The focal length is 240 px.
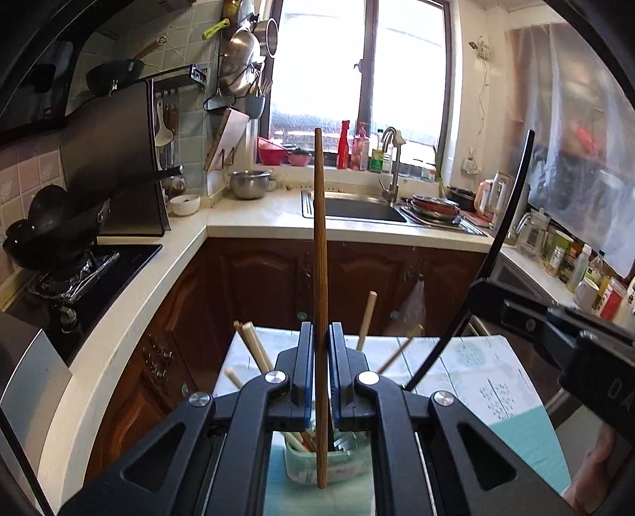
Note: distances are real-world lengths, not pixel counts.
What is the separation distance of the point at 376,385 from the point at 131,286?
50.8 centimetres

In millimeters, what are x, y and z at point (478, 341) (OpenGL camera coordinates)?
(394, -178, -480)

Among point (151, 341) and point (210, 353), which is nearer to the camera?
point (151, 341)

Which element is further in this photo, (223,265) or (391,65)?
(391,65)

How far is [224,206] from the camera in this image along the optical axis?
0.863m

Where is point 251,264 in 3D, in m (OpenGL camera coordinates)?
(-0.209, 0.013, -0.775)

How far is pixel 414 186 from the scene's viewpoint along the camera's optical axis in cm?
123.4

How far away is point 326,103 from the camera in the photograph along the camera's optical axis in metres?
1.129

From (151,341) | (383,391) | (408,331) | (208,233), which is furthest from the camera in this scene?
(408,331)

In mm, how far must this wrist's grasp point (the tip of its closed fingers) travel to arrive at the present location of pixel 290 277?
679

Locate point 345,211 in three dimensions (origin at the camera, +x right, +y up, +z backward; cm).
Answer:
(11.4, 22.4, -93.7)

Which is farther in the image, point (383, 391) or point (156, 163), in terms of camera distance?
point (156, 163)

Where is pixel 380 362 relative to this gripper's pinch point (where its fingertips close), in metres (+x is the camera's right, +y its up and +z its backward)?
(0.124, -0.143, -0.300)

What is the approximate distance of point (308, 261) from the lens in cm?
77.9

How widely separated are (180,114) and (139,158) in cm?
32.5

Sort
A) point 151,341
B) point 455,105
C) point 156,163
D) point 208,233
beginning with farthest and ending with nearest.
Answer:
point 455,105
point 208,233
point 156,163
point 151,341

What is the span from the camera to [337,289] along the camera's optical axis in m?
0.840

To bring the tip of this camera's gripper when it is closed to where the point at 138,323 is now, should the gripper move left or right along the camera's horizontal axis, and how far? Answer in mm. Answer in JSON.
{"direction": "left", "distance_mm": 302}

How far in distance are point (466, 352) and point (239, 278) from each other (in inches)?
27.83

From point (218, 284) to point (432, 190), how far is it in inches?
48.00

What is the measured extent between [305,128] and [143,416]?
1.405 metres

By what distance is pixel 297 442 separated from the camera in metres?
0.173

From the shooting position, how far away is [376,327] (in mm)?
940

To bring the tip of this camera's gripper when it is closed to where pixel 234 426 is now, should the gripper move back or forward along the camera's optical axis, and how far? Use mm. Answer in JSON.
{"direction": "back", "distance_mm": 81}

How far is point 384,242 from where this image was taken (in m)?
0.761

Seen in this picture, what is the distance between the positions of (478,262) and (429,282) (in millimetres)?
239

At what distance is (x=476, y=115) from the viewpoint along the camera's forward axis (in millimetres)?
974
